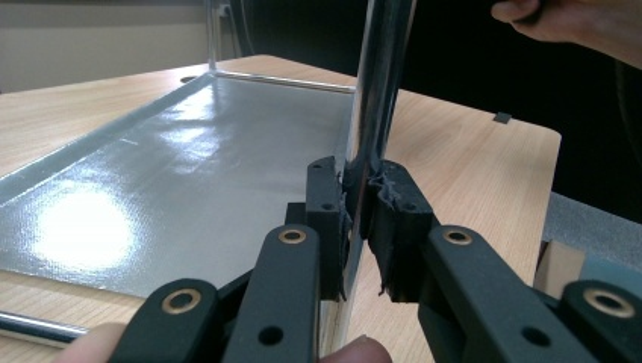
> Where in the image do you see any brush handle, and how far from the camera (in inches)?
No brush handle in view, so I can't say.
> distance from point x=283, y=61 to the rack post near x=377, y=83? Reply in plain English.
Taking depth into account, point x=283, y=61 and the rack post near x=377, y=83 are 26.1 inches apart.
